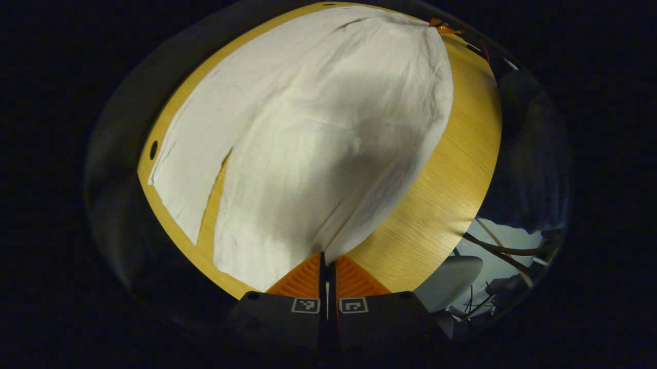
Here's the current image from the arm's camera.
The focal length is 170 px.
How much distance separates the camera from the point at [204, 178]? Estimated at 17.8 cm.
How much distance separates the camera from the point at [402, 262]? Estimated at 15.0 cm.
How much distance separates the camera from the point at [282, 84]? Estimated at 15.1 cm.
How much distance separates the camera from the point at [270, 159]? Estimated at 15.5 cm.
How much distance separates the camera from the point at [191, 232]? Estimated at 19.3 cm.
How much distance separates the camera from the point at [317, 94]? Estimated at 14.2 cm.
